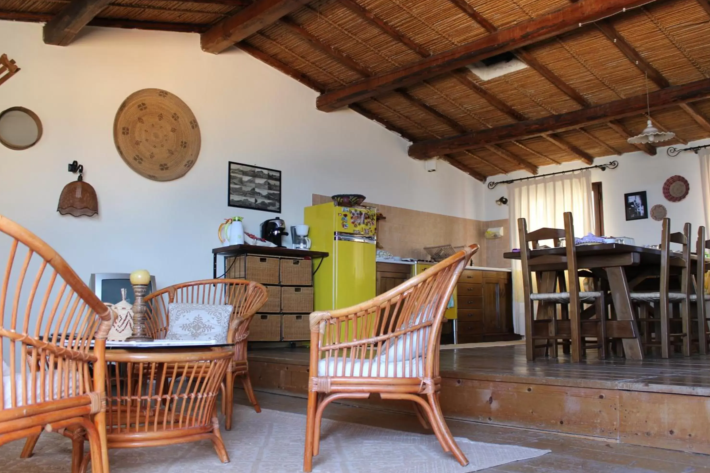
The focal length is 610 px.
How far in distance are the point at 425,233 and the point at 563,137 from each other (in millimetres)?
2107

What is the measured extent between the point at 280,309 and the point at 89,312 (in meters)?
4.04

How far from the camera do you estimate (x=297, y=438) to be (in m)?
2.84

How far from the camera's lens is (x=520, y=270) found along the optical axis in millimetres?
8492

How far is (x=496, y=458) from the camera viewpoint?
7.76ft

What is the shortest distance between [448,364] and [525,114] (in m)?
4.16

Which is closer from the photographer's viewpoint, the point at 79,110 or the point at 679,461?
the point at 679,461

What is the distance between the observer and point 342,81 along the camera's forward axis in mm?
6689

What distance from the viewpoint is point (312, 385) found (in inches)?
89.8

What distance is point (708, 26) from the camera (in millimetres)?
5078

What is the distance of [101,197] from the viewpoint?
511 cm

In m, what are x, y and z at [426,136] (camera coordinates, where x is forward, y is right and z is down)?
(7.87, 0.92, -1.29)

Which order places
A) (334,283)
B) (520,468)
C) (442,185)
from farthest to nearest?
(442,185) → (334,283) → (520,468)

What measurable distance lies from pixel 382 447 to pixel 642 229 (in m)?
6.05

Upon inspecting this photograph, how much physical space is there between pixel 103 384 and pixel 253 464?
793 millimetres

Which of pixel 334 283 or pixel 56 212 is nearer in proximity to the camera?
pixel 56 212

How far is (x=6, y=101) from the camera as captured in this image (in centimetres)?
467

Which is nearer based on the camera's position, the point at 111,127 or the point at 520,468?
the point at 520,468

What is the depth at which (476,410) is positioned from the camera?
10.4 ft

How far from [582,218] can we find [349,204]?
11.2ft

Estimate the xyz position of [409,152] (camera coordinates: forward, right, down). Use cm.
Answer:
(800, 72, -110)

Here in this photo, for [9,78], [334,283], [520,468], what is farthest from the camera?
[334,283]

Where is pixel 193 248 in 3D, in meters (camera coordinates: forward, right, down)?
(5.68, -1.51, 0.11)
